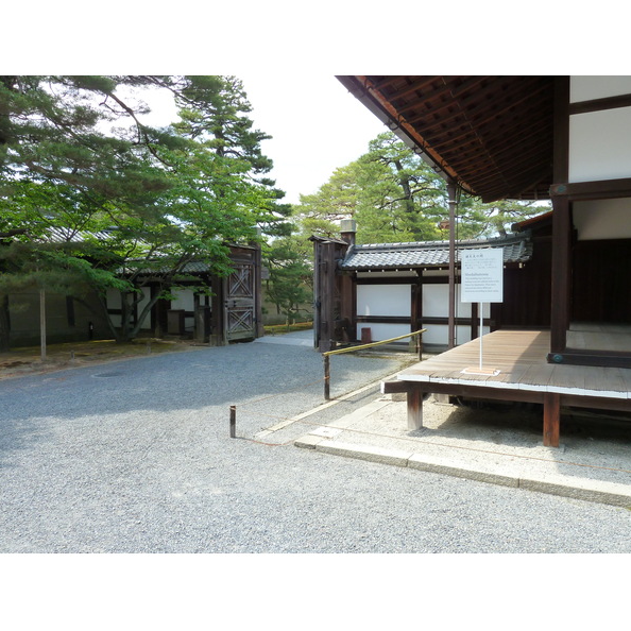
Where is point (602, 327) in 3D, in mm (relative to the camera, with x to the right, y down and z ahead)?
(4983, 212, 7555)

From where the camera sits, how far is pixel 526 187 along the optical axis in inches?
338

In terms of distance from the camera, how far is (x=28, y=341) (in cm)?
1329

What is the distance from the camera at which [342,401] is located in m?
6.52

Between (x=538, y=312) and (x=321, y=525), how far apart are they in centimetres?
871

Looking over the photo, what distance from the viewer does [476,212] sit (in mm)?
18817

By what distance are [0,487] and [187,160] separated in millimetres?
9593

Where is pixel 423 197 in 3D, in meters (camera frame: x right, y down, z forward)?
(4.68, -5.14, 18.91)

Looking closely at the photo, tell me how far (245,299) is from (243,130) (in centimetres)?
771

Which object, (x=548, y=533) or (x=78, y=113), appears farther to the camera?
(x=78, y=113)

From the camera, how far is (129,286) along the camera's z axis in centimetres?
1104

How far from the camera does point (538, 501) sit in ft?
10.6

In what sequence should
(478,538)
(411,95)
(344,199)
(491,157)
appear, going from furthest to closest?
(344,199) → (491,157) → (411,95) → (478,538)

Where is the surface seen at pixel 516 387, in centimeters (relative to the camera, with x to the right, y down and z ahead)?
(188, 67, 408)

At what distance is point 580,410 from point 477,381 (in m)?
1.74

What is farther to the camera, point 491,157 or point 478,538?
point 491,157

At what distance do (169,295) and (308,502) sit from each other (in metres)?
10.6

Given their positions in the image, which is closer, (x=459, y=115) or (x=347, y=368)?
(x=459, y=115)

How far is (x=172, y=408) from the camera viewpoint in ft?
20.5

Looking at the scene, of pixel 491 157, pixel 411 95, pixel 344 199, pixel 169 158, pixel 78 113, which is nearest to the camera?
pixel 411 95

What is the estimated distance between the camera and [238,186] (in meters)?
12.9

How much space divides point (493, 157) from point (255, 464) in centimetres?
550

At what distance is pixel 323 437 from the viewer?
4663 millimetres
